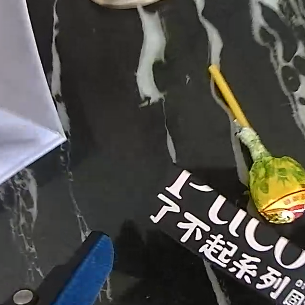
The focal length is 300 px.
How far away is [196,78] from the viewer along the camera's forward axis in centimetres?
14.0

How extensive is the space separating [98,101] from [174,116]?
0.040 m

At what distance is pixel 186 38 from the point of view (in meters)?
0.144

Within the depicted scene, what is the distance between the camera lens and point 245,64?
137 millimetres

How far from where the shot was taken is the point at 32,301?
7.5cm

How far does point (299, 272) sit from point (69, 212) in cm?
11.0

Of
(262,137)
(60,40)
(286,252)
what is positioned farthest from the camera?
(60,40)

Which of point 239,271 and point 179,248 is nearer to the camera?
point 239,271

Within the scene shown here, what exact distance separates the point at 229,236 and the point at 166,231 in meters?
0.025

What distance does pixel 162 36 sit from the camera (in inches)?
5.77

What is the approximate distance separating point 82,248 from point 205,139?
0.241 ft

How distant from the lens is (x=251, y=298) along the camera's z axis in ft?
0.401

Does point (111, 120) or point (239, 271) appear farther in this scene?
point (111, 120)

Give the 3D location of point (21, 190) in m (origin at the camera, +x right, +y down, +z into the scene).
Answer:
(-0.073, 0.020, 0.149)

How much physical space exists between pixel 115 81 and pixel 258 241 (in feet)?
0.332

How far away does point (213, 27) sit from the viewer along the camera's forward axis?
0.143 metres

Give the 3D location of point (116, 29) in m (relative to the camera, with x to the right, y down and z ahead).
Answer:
(-0.022, -0.066, 0.152)

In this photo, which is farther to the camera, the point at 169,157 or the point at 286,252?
the point at 169,157

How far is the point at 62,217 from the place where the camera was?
143 mm

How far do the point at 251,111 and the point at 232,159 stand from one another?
0.99 inches

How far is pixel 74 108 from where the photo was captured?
149mm

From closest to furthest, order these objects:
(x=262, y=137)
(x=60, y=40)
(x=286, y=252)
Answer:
(x=286, y=252), (x=262, y=137), (x=60, y=40)

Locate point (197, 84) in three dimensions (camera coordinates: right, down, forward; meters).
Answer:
(0.021, -0.033, 0.140)
